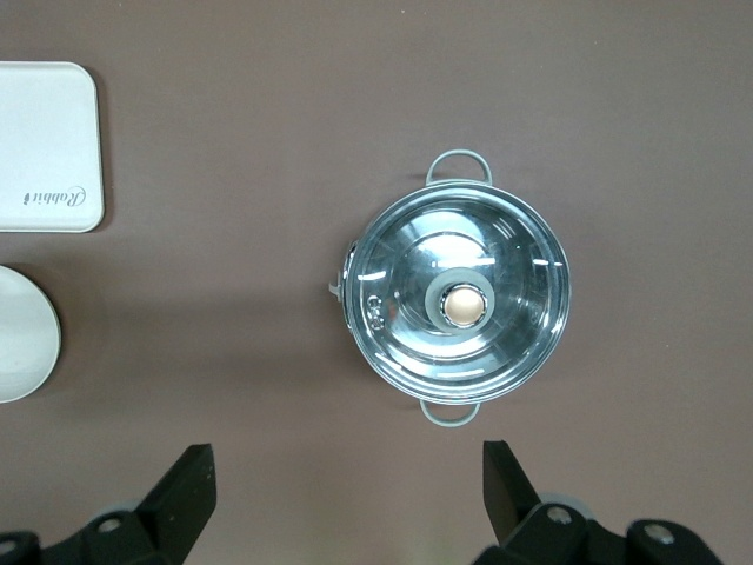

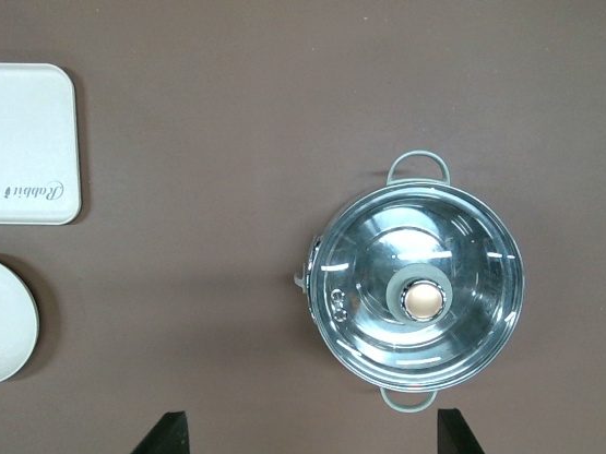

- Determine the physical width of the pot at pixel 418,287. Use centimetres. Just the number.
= 24.0
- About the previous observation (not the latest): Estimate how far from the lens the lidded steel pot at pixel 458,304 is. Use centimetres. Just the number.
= 43.1
